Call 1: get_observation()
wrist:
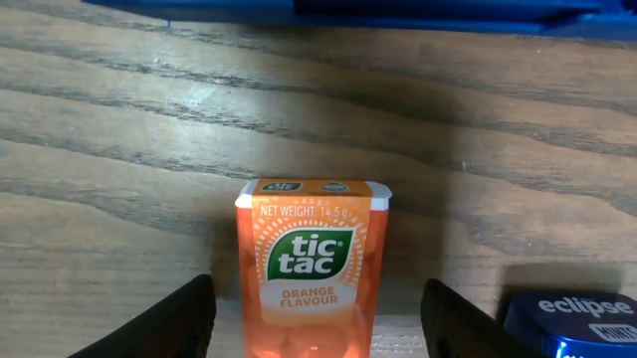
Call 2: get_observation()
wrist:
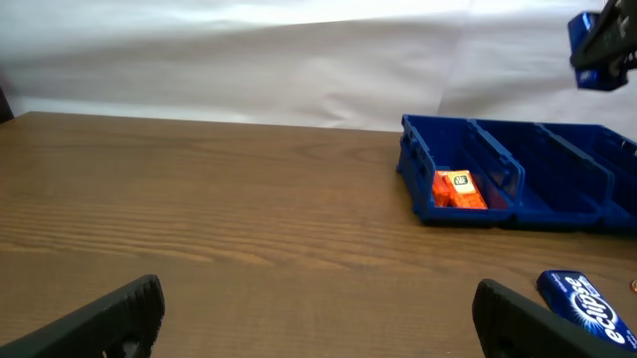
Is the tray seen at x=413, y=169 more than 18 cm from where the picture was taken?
Yes
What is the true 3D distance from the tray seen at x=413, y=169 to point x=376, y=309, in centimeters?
19.5 cm
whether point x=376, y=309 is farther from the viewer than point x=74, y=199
No
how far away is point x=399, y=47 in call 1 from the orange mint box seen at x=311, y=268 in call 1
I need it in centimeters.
6.1 cm
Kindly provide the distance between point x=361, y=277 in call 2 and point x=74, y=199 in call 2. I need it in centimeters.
36.2 cm
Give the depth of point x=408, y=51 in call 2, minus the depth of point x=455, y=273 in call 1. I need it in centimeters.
43.3 cm
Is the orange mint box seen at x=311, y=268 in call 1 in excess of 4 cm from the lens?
Yes
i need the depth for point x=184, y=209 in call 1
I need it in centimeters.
9.3 cm
